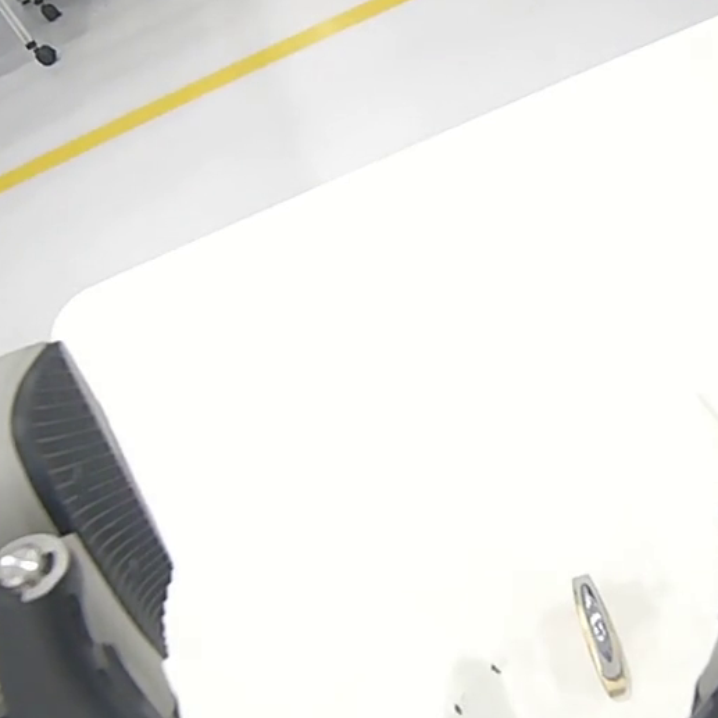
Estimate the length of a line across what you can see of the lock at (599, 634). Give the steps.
True size ≈ 5.2 cm
Edges: (580, 575), (621, 697)
Size in pixels = √((621 - 580)² + (697 - 575)²) = 129 px
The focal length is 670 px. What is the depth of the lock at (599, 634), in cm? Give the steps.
Depth = focal length × true size / size in pixels = 670 × 5.2 / 129 = 27.0 cm
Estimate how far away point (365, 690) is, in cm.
30.6
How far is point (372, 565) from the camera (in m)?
0.33
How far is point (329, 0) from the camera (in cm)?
195.4
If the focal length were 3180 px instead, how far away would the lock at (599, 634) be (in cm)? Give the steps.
Depth = focal length × true size / size in pixels = 3180 × 5.2 / 129 = 128.2 cm
